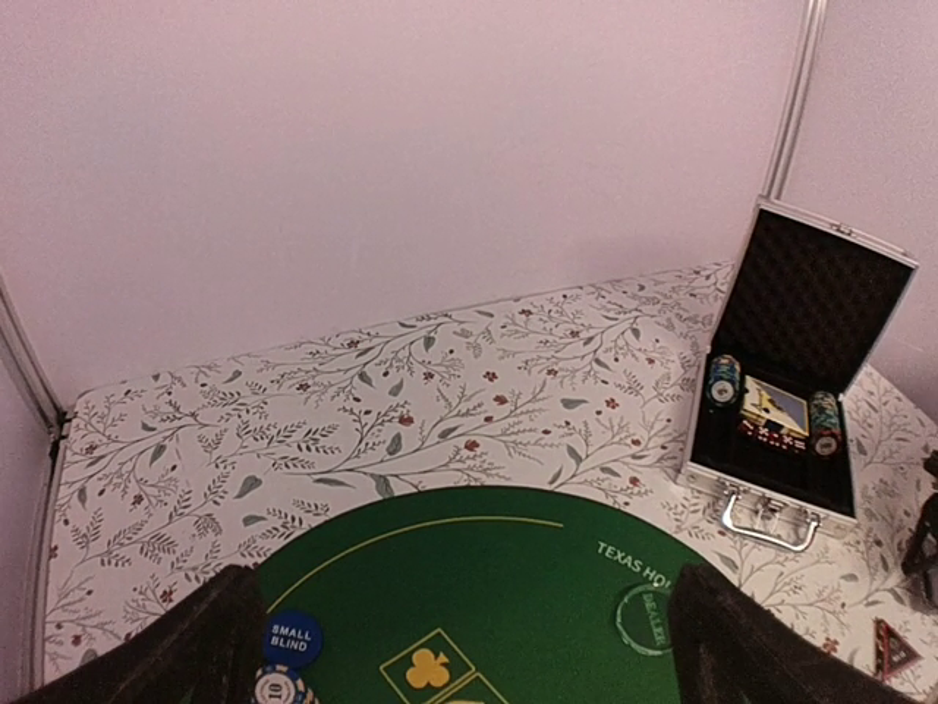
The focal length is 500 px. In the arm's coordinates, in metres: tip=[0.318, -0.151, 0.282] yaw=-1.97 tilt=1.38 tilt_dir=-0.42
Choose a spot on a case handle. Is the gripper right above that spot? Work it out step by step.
Case handle: pixel (730, 527)
Where the gripper would land: below the image
Error right in the image: about 0.267 m
Error up in the image: about 0.177 m
Image right, in the arm's axes = (cos(yaw), sin(yaw)) = (cos(-1.97), sin(-1.97)) = (-0.389, -0.921)
Image up, in the arm's axes = (-sin(yaw), cos(yaw)) = (0.921, -0.389)
Move = error right * image right + error up * image up = 0.267 * (-0.389, -0.921) + 0.177 * (0.921, -0.389) = (0.059, -0.315) m
Target = tip + move = (0.318, -0.151) + (0.059, -0.315) = (0.377, -0.466) m
Length of the move = sqrt(0.059^2 + (-0.315)^2) = 0.320 m
Lined up (within 0.02 m)? 0.320 >= 0.02, so no
